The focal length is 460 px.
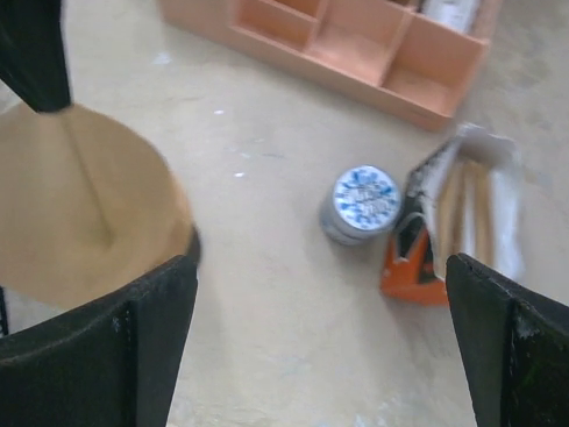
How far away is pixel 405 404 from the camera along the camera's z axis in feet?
1.432

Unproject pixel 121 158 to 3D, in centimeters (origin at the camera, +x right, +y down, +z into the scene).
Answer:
(-8.8, -3.0, 25.4)

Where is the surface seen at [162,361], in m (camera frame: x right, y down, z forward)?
(-0.032, 0.038, 0.121)

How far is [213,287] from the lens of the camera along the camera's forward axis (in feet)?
1.471

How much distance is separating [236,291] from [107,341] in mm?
360

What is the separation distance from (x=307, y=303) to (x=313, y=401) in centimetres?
9.3

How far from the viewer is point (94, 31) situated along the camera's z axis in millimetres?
497

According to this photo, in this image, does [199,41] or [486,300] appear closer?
[486,300]

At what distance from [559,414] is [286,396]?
384mm

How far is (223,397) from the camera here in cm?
42.7

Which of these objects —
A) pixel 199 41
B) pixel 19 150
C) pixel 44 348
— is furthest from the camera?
pixel 199 41

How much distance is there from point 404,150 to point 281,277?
0.193 m

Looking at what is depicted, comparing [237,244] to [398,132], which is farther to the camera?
[398,132]

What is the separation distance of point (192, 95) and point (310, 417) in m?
0.343

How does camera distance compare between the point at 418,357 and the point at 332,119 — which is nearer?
the point at 418,357

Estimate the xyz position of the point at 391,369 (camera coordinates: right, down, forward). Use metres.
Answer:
(0.106, 0.154, 0.443)

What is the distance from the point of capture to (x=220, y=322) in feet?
1.449

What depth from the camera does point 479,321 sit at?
11.4 cm

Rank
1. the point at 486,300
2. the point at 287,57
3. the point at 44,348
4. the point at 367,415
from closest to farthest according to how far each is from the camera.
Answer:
1. the point at 44,348
2. the point at 486,300
3. the point at 367,415
4. the point at 287,57

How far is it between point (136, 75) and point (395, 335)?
1.240ft

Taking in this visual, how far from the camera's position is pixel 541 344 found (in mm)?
81

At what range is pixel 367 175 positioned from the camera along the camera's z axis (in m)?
0.411

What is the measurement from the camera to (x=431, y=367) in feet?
1.462
